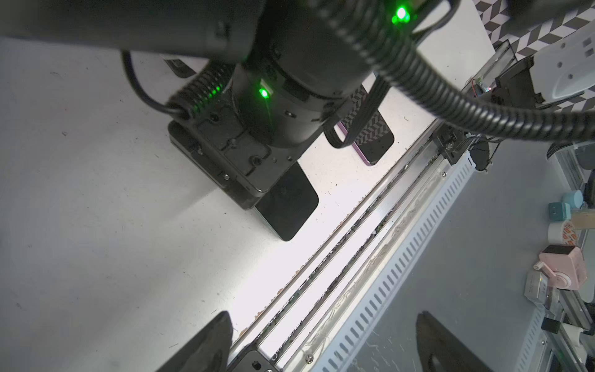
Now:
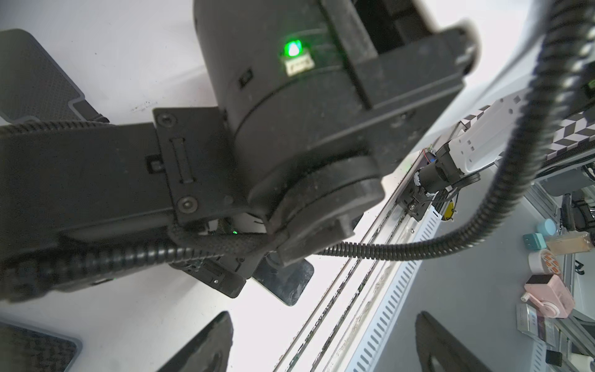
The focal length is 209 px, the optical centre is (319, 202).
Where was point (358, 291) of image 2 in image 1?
[375, 232]
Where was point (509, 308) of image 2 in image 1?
[520, 274]
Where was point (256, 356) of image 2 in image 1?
[249, 286]
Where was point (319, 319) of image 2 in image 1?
[327, 255]
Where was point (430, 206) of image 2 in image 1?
[467, 152]
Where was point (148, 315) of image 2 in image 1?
[102, 218]
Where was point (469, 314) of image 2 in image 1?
[484, 274]
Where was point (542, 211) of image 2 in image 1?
[571, 183]
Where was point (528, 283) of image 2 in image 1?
[544, 252]
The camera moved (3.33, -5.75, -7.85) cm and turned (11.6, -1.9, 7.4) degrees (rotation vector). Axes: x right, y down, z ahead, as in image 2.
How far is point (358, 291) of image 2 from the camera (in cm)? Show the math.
Same point in image 1: (375, 232)
Lens distortion: small, but non-square pixels can throw off triangulation
Depth ≈ 37.7 cm
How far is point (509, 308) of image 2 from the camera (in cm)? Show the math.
Same point in image 1: (520, 274)
Lens distortion: small, but non-square pixels can throw off triangulation
Depth ≈ 49.3 cm
